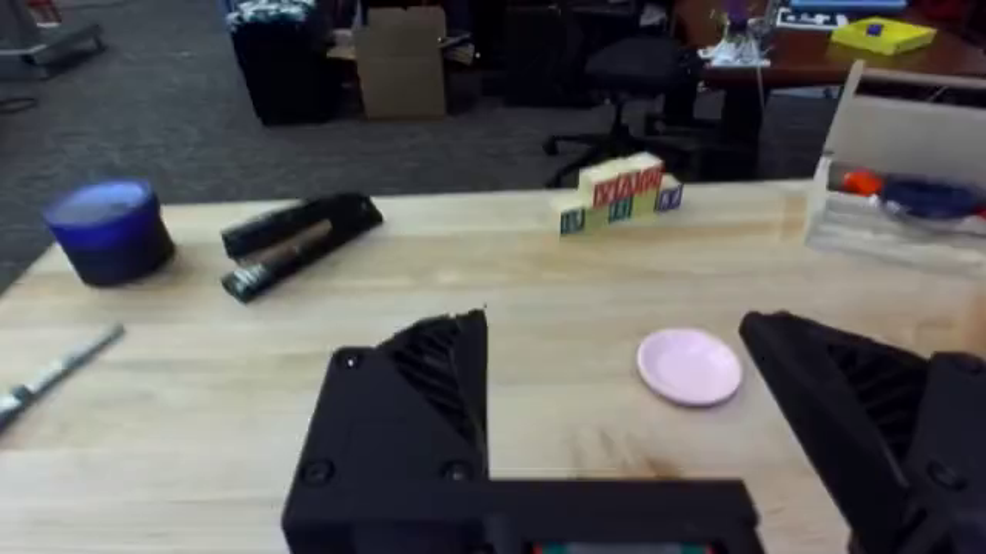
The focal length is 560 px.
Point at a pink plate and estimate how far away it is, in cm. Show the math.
Location: (689, 370)
Edge pixels: (637, 367), (741, 367)
Size in pixels = 741 − 637 = 104 px
Real size ≈ 8.2 cm
Depth = focal length × real size / size in pixels = 560 × 8.2 / 104 = 44.2 cm
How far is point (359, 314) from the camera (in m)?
0.524
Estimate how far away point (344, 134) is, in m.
2.881
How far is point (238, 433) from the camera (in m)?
0.425
